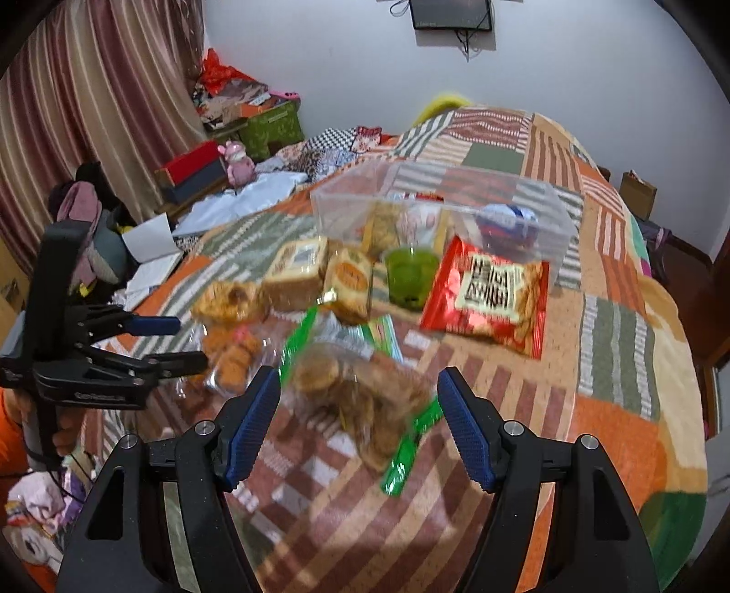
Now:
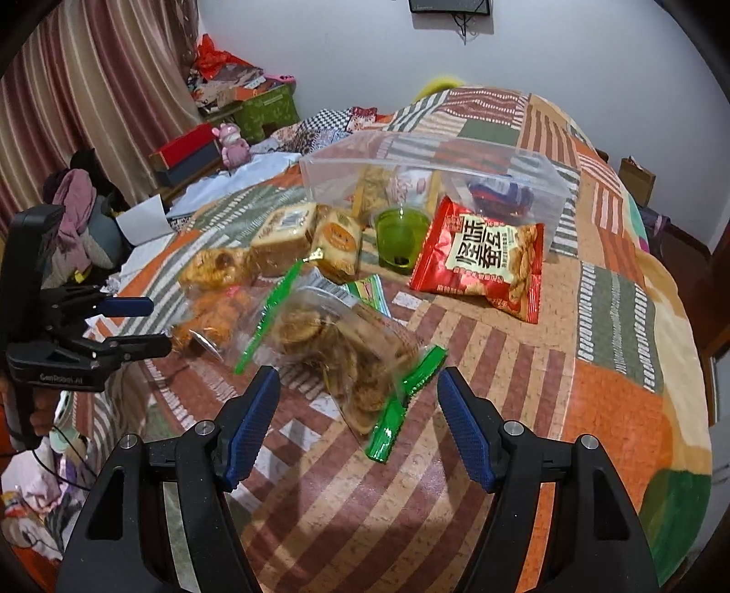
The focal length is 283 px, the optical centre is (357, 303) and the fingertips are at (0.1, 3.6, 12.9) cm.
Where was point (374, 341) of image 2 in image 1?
[389, 388]
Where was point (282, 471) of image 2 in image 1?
[303, 505]
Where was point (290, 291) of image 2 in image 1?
[308, 339]
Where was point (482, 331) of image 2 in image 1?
[488, 370]
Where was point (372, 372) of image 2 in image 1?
[387, 416]
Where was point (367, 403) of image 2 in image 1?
[383, 445]
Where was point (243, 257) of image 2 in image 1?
[256, 292]
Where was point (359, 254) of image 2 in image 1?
[370, 292]
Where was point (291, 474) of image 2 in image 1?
[312, 507]
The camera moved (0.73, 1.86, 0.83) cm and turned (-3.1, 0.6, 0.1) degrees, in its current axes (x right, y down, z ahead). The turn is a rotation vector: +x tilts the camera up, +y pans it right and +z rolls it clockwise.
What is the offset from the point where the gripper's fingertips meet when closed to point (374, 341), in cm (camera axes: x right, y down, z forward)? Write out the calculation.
In image 1: (389, 388)
Lens distortion: too large to triangulate
Depth by eye ≈ 13.9 cm
Right of the camera = (x − centre x) × depth ÷ focal length = (374 − 357) × 13.9 ÷ 283 = 0.8 cm
Down from the camera = (y − centre y) × depth ÷ focal length = (341 − 303) × 13.9 ÷ 283 = 1.9 cm
From the fingertips = (right, down, depth) − fingertips = (0.8, 1.9, 13.9) − (0.1, 3.6, 12.9) = (0.7, -1.7, 1.0) cm
Between the fingers? maybe
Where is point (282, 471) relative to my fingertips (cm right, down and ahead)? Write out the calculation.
In image 1: (303, 505)
Lens distortion: large, but it mostly cancels out here
With the camera's turn undone = (303, 505) rotated by (3.1, -0.6, -0.1) degrees = (302, 483)
Shift in x = 302 − 282 = 20 px
Pixels from centre = 302 − 357 = -55 px
Depth = (focal length × move right − pixels from centre × move ahead) ÷ shift = (283 × 0.73 − (-55) × 0.83) ÷ 20 = (206.59 − (-45.65)) ÷ 20 = 252.24 ÷ 20 = 12.6 cm
Right of the camera ≈ -4.0 cm
Down from the camera ≈ 8.8 cm
From the fingertips = (right, down, depth) − fingertips = (-4.0, 8.8, 12.6) − (0.1, 3.6, 12.9) = (-4.1, 5.2, -0.3) cm
Between the fingers? no
